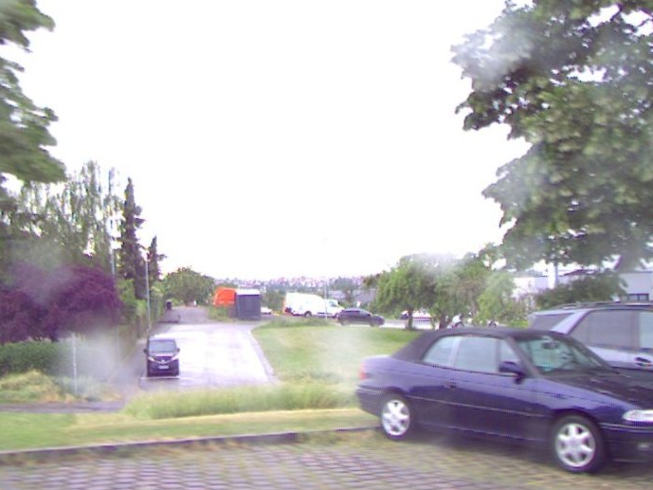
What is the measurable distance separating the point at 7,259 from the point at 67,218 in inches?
304

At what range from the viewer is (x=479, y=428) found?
1047cm

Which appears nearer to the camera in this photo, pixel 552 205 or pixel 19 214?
pixel 552 205

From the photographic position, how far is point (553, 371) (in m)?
10.1

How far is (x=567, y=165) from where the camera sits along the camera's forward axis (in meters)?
12.0

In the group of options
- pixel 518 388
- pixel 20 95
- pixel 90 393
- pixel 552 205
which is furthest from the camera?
pixel 90 393

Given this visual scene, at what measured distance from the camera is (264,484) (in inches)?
315

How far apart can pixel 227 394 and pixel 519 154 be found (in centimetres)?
1130

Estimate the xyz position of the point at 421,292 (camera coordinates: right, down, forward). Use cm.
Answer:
(651, 331, 6757)

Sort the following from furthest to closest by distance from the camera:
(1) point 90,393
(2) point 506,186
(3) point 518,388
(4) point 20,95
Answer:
1. (1) point 90,393
2. (2) point 506,186
3. (3) point 518,388
4. (4) point 20,95

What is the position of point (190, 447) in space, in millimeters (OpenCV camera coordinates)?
(-1474, 2096, 9816)

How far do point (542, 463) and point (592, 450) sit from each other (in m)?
0.54

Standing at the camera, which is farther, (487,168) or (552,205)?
(487,168)

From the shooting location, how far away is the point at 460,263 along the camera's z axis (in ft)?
231

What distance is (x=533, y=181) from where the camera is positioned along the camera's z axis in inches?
471

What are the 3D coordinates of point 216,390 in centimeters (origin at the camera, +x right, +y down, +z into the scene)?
(-279, 351, 2302)

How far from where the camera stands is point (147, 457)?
930 cm

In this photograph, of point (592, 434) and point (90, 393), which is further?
point (90, 393)

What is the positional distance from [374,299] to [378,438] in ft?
191

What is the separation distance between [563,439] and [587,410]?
369 millimetres

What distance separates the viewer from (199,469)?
8.60 meters

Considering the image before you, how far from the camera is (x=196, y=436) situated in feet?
33.2

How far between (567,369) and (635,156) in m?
2.99
